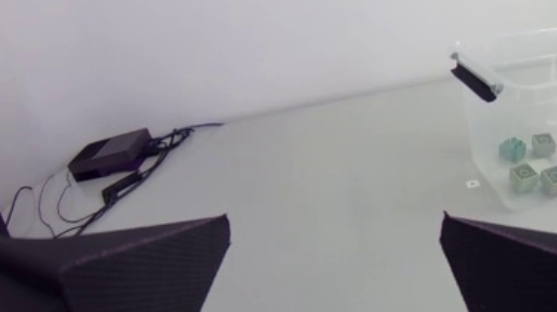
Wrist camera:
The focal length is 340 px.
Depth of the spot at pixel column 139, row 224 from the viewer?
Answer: 56.4 cm
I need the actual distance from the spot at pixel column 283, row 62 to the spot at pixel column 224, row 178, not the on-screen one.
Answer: 30.7 cm
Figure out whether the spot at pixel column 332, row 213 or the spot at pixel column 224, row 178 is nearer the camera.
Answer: the spot at pixel column 332, row 213
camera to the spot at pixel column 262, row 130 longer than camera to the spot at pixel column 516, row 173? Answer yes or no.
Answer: yes
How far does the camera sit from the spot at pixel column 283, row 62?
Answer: 74.7 cm
